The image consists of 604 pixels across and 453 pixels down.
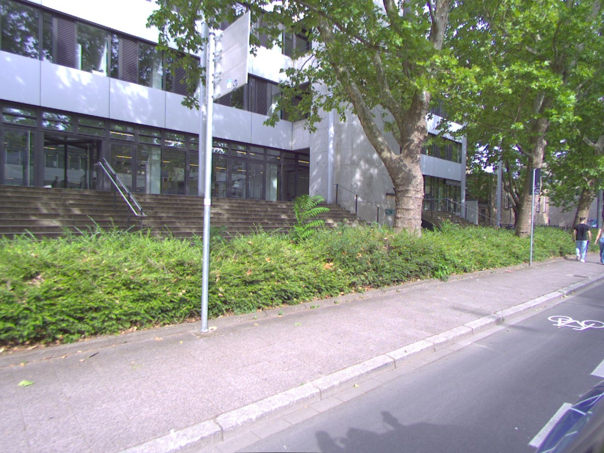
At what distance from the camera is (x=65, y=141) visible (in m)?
16.1

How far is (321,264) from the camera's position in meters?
6.54

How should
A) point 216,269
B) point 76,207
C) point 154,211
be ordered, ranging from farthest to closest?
point 154,211 → point 76,207 → point 216,269

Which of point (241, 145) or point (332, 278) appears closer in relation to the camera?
point (332, 278)

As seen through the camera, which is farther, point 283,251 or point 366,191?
point 366,191

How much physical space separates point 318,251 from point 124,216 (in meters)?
6.84

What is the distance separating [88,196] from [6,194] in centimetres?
209

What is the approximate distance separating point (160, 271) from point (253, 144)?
56.1 feet

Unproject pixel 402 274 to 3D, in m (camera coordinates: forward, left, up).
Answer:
(7.90, -2.07, -0.96)

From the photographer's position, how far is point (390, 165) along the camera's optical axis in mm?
9542

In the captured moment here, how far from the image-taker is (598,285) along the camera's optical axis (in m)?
9.97

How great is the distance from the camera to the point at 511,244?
13137 mm

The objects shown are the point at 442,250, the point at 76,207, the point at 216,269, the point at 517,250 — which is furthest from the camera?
the point at 517,250

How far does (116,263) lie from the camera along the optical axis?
4504 mm

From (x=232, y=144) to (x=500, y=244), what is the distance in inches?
683

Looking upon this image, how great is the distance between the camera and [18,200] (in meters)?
9.51

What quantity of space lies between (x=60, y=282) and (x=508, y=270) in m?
11.4

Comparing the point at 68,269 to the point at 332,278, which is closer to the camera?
the point at 68,269

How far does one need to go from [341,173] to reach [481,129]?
9.01m

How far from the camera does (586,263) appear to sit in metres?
14.1

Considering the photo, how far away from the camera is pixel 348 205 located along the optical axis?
65.8 feet

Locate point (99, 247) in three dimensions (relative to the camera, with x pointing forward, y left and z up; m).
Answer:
(4.92, 2.74, -0.27)

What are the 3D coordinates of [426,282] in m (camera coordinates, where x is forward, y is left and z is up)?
(8.38, -2.71, -1.19)
